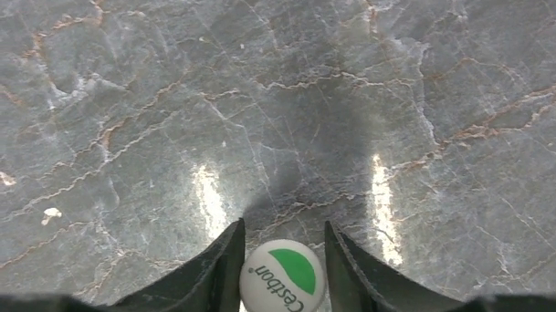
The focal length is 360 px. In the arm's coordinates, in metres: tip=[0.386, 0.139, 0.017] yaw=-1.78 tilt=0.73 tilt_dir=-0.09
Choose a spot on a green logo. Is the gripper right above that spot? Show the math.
Green logo: at (298, 269)
Going straight down, the gripper lands at: (285, 231)
Offset right in the picture ≈ 0.008 m
Offset up in the picture ≈ -0.008 m
Picture right, in the arm's axes = (cos(yaw), sin(yaw)) = (cos(-1.78), sin(-1.78)) = (-0.208, -0.978)
Picture up, in the arm's axes = (-sin(yaw), cos(yaw)) = (0.978, -0.208)
Move = offset right × picture right + offset up × picture up = 0.008 × (-0.208, -0.978) + (-0.008) × (0.978, -0.208) = (-0.009, -0.006) m
Target = tip + move = (0.386, 0.139) + (-0.009, -0.006) = (0.377, 0.133) m
Length of the move = √((-0.009)² + (-0.006)²) = 0.011 m
Lined up (within 0.02 m)? 0.011 < 0.02, so yes
